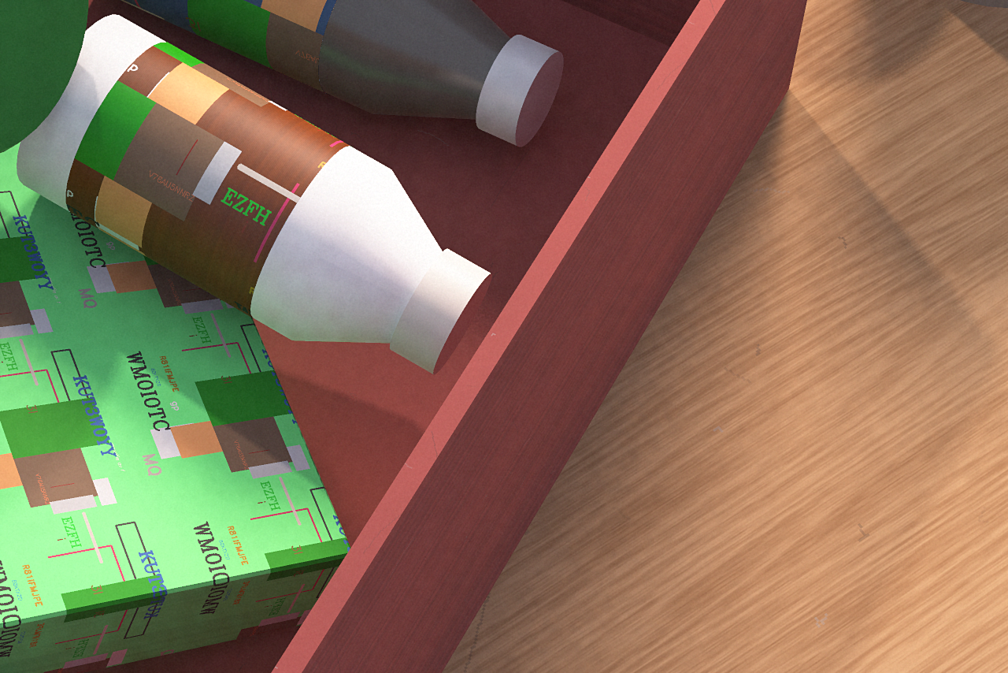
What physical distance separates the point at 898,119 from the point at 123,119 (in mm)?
248

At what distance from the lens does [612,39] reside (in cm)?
66.8

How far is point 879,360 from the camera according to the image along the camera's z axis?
2.014 feet

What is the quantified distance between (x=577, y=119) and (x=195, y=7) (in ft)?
0.390

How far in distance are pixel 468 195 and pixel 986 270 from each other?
0.154 metres

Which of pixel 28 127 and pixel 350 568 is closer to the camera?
pixel 350 568

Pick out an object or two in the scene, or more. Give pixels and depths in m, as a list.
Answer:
- bottle [246,200]: 0.534 m

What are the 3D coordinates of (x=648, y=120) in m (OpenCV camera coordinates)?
(0.034, -0.051, 0.507)

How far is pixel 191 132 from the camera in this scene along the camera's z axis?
0.537 meters

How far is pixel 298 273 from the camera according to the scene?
0.534m

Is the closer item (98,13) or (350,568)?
(350,568)

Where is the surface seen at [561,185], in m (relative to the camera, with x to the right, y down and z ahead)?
(0.017, -0.045, 0.640)

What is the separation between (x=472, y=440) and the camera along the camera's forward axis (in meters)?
0.484

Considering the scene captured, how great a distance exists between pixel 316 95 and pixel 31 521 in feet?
0.631

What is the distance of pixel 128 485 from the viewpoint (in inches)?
20.88

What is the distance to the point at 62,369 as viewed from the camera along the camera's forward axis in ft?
1.785

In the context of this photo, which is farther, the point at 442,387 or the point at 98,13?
the point at 98,13

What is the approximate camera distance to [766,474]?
59.5cm
